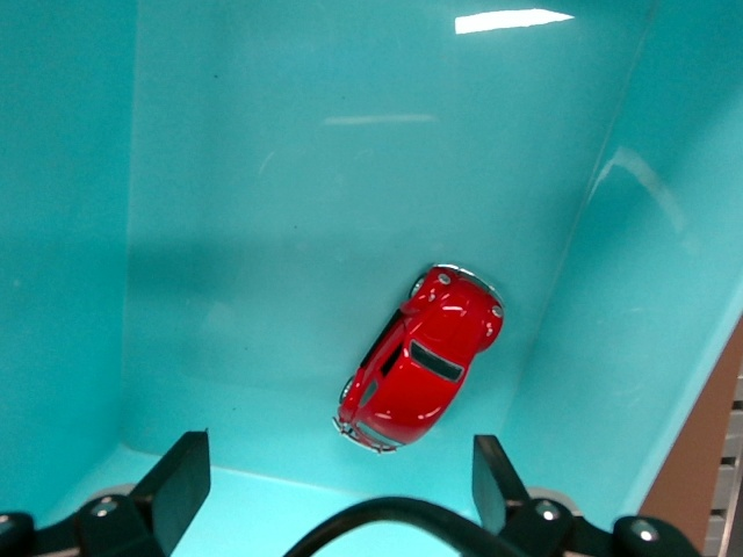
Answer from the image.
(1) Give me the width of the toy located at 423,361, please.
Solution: approx. 48 millimetres
